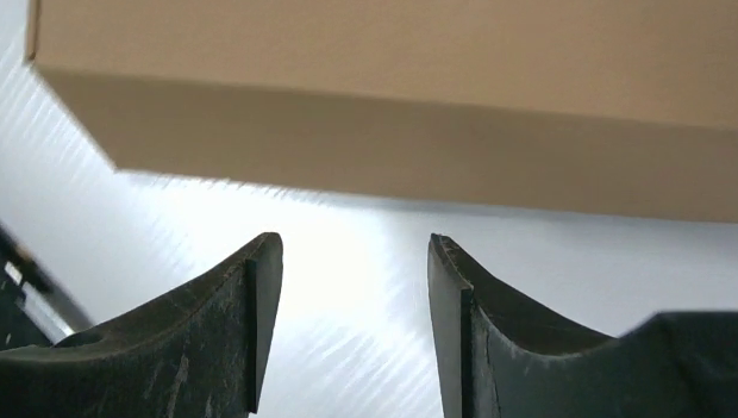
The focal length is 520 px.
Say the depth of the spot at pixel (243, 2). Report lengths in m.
0.154
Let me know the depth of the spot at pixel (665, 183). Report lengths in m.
0.165
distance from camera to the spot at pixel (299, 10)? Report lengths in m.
0.152
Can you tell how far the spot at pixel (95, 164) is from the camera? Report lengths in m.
0.232
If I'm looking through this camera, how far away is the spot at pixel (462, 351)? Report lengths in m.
0.093
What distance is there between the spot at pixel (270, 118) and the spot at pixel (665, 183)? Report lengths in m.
0.130
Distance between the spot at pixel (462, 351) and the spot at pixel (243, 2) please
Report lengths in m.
0.120
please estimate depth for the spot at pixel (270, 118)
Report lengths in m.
0.169
